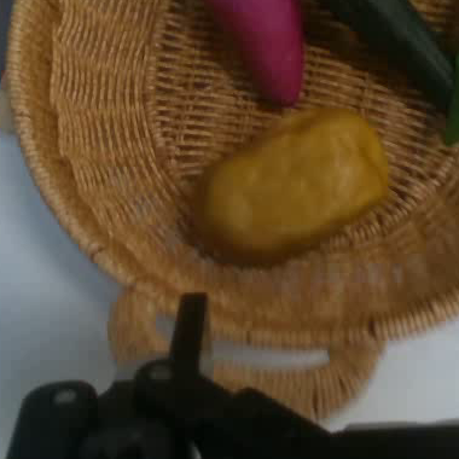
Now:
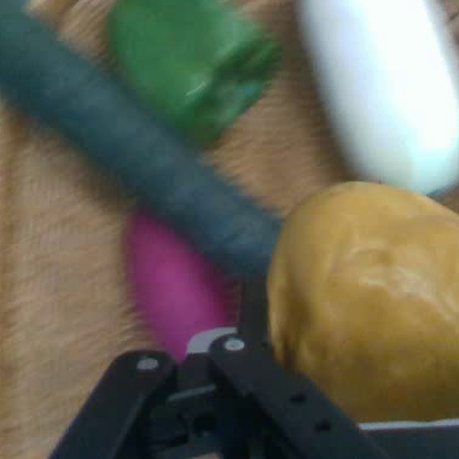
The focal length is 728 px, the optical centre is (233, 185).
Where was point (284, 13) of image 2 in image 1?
out of view
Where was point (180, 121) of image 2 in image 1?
out of view
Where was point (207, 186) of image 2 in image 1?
out of view
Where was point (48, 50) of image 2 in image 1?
out of view
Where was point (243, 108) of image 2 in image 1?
out of view
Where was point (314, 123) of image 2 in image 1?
out of view
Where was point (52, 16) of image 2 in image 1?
out of view
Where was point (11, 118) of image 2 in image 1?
out of view
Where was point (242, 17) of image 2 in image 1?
out of view
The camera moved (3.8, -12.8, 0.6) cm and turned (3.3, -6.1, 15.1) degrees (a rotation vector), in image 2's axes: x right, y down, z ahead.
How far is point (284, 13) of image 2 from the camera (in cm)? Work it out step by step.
Same point in image 1: out of view, so can't triangulate
Depth ≈ 39.1 cm
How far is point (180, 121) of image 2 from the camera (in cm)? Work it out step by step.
Same point in image 1: out of view, so can't triangulate
Depth ≈ 34.8 cm
